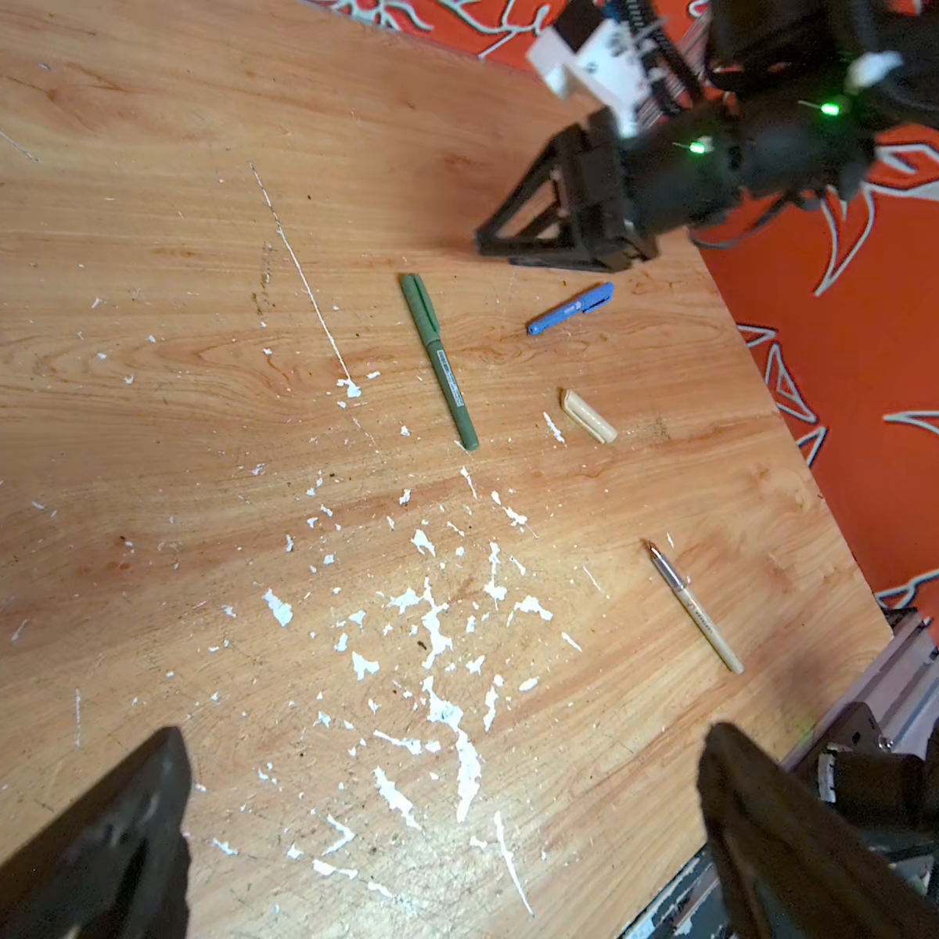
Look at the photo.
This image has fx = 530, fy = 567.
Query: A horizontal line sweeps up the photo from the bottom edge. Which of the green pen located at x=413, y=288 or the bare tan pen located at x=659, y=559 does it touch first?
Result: the bare tan pen
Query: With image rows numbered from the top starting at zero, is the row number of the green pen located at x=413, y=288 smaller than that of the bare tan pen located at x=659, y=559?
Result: yes
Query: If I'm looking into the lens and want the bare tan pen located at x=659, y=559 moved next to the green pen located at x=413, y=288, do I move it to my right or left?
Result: right
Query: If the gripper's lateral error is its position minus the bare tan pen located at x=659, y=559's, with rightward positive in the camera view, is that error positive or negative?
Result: negative
